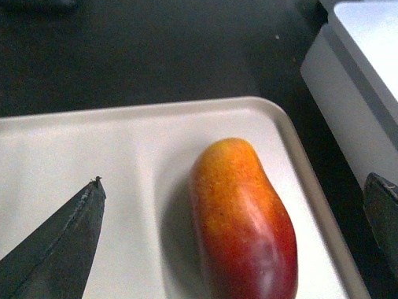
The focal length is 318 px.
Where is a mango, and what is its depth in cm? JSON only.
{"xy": [244, 222], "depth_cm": 17.5}
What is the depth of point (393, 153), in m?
0.207
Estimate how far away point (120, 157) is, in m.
0.252
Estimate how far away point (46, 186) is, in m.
0.232
